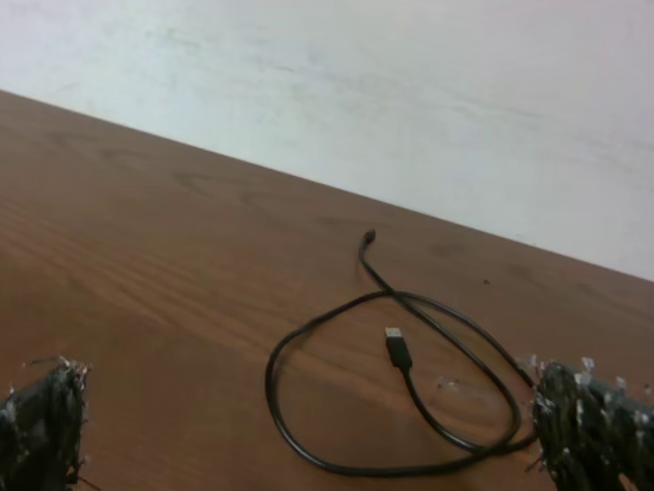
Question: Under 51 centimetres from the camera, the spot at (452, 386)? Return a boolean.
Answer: true

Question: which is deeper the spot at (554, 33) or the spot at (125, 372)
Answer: the spot at (554, 33)

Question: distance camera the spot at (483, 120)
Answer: 54.8 centimetres

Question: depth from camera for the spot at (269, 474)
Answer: 25.7 centimetres

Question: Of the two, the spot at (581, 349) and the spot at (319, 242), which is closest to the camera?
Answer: the spot at (581, 349)

